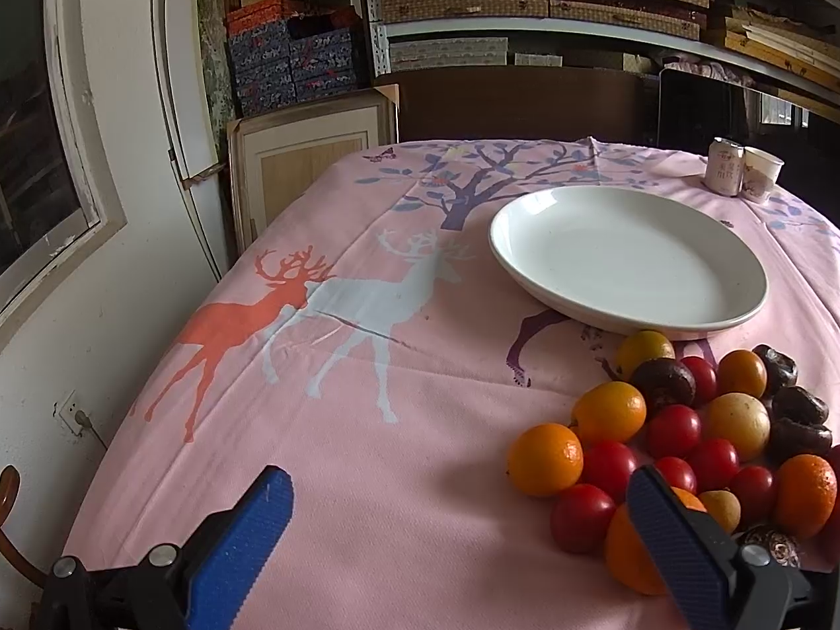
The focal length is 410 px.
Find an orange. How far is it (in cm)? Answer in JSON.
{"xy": [544, 463], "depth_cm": 17.9}
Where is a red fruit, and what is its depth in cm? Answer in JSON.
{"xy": [581, 516], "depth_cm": 16.2}
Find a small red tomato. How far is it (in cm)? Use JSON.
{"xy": [672, 433], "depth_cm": 19.2}
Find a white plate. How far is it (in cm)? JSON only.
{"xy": [621, 260], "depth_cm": 35.4}
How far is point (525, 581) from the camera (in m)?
0.157
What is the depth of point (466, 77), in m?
1.106
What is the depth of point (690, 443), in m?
0.188
